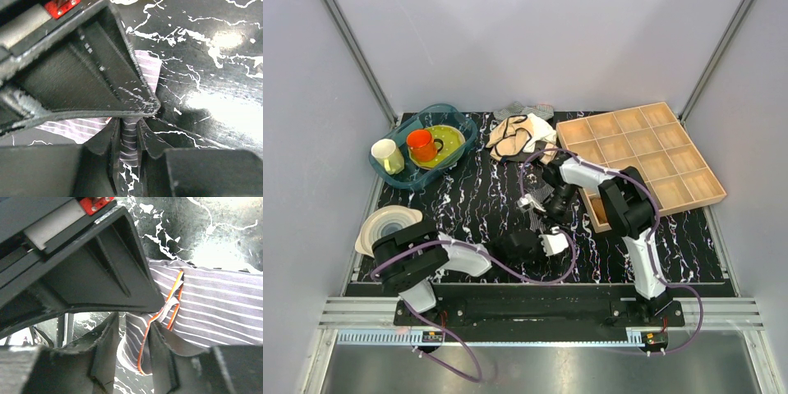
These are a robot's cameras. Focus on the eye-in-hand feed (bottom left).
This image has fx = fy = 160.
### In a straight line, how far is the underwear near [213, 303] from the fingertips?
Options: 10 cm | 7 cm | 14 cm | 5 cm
7 cm

